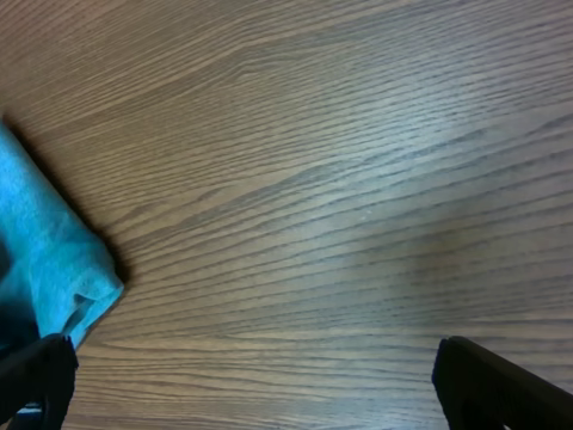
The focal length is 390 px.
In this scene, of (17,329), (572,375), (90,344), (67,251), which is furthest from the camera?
(90,344)

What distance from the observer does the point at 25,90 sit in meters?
0.369

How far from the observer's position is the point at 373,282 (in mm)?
280

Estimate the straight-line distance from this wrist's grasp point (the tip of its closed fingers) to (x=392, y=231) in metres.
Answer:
0.198

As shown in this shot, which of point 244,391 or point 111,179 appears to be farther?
point 111,179

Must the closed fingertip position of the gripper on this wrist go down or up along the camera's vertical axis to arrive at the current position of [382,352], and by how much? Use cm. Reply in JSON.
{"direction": "down", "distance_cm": 6.3}

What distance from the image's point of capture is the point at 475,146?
256mm

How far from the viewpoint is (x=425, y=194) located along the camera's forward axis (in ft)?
0.873

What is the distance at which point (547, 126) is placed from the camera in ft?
0.800

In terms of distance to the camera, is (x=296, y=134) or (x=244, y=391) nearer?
(x=296, y=134)

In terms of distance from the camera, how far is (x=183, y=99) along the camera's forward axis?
12.44 inches

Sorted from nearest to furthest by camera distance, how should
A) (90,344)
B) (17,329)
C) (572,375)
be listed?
(572,375)
(17,329)
(90,344)

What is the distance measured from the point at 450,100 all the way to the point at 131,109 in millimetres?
254

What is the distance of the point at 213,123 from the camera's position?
0.309 meters

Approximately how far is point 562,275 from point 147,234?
0.995ft

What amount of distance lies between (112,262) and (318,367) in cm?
19.7

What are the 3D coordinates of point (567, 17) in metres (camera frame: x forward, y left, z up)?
(0.238, -0.163, 0.115)

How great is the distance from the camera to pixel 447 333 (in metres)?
0.267

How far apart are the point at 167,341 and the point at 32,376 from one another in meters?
0.278

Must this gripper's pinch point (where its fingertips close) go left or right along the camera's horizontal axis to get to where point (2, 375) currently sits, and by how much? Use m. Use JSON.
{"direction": "left", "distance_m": 0.043}

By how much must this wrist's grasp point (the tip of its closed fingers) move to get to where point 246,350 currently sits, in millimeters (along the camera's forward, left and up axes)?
(218, 25, -75)

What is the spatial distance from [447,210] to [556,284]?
0.076 meters

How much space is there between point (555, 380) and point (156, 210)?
0.308 metres

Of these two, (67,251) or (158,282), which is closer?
(67,251)

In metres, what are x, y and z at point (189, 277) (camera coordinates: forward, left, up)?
(0.324, 0.083, -0.053)

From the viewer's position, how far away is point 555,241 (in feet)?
0.808

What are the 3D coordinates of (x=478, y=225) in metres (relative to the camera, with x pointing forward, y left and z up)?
(0.258, -0.122, -0.006)
